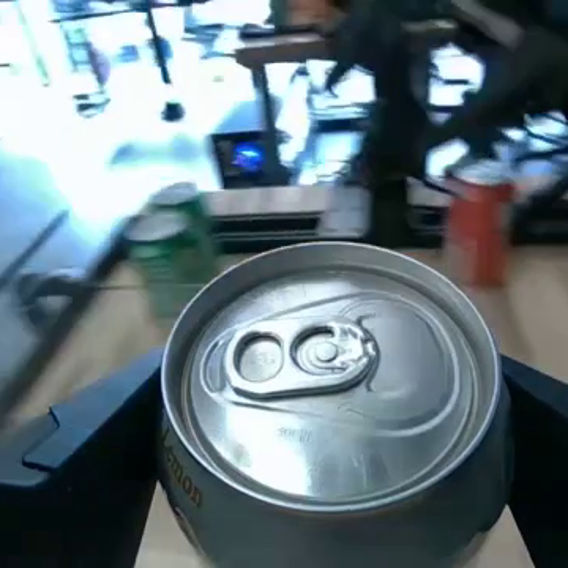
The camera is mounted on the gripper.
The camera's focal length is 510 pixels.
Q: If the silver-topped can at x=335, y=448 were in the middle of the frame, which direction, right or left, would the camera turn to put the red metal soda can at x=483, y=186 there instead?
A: Right
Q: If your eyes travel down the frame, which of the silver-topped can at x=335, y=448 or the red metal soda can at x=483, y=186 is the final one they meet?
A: The silver-topped can
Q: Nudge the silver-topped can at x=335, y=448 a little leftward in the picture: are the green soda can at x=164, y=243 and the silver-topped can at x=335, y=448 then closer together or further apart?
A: Closer together
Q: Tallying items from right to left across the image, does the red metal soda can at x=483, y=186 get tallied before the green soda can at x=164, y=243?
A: Yes
